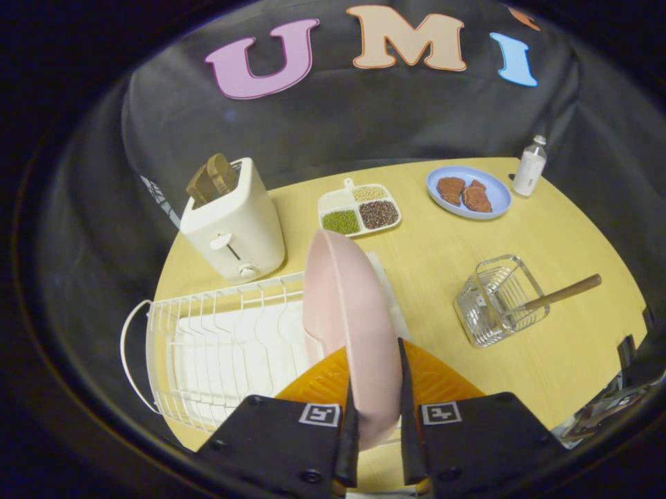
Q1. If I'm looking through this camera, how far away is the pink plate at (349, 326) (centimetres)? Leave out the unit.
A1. 8.7

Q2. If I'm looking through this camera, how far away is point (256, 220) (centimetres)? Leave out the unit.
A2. 30.9

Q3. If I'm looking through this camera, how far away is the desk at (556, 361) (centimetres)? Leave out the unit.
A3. 16.5

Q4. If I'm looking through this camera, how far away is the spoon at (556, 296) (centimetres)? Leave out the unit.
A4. 14.2

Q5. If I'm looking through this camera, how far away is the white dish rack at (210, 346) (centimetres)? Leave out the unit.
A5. 30.8

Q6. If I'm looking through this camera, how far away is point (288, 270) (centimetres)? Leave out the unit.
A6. 39.0

